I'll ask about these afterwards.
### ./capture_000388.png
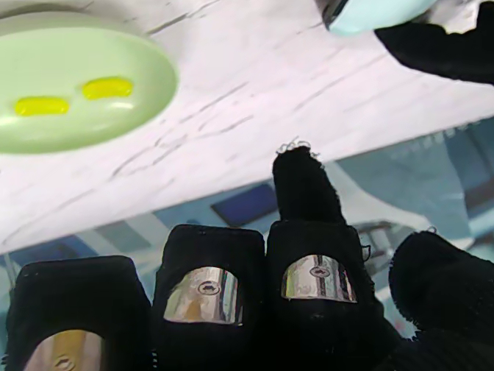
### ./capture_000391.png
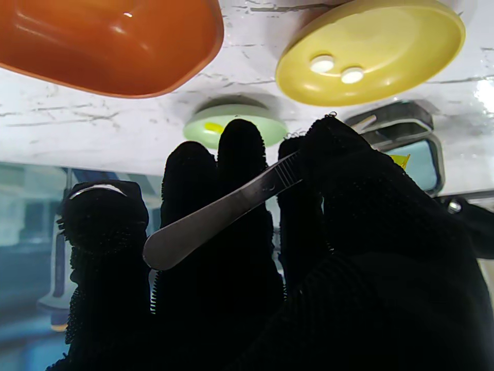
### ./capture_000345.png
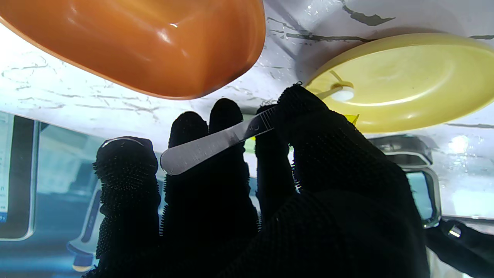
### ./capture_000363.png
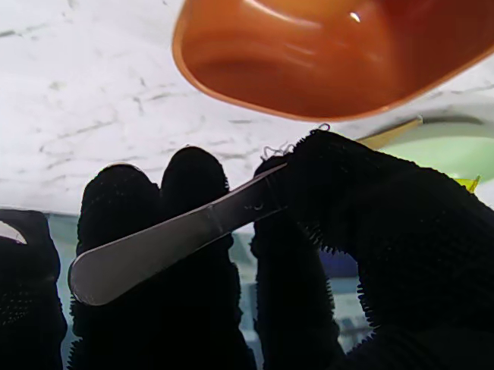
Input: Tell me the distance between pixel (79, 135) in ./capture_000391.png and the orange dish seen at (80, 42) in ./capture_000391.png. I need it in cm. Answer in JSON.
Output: {"result_cm": 20.6}
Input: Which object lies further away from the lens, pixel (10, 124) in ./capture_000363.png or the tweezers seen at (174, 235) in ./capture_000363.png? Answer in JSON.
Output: {"result": "pixel (10, 124) in ./capture_000363.png"}
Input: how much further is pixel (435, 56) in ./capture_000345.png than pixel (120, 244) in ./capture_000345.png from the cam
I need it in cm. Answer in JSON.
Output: {"result_cm": 2.4}
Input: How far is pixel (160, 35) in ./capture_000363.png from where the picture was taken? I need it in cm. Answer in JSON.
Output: {"result_cm": 18.8}
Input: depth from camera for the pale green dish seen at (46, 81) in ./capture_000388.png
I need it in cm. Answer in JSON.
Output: {"result_cm": 19.8}
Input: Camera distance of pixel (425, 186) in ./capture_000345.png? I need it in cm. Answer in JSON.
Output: {"result_cm": 23.0}
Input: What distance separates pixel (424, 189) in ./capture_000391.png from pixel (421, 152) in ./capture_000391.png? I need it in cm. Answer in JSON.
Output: {"result_cm": 3.9}
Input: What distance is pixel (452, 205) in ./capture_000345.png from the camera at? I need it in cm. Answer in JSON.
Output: {"result_cm": 49.0}
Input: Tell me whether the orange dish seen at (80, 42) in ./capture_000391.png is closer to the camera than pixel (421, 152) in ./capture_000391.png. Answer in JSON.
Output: {"result": true}
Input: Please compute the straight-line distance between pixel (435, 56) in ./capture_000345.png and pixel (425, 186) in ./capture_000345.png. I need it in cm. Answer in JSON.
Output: {"result_cm": 18.5}
